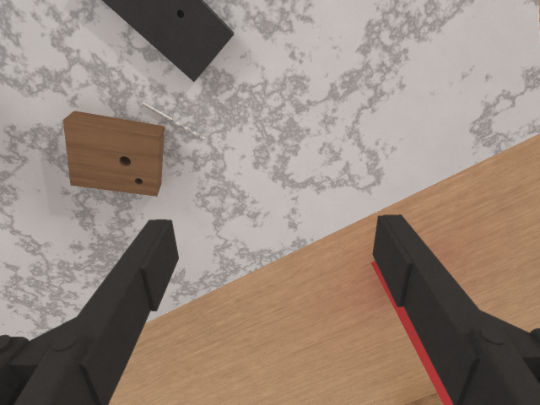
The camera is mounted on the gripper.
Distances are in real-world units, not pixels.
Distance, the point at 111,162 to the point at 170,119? 6 centimeters
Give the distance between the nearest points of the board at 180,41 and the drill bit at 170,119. 4 centimeters
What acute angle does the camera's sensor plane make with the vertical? 56°
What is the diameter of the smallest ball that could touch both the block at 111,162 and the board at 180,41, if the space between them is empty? 5 centimeters
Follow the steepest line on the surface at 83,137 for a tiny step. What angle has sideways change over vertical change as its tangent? 90°
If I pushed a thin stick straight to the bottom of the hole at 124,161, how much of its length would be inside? 1 centimeter
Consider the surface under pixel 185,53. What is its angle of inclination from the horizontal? 0°
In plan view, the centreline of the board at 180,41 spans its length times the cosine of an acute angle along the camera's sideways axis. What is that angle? 45°
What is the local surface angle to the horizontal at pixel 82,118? 89°
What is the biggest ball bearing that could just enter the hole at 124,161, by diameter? 1 centimeter
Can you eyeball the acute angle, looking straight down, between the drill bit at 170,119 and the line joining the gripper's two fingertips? 37°
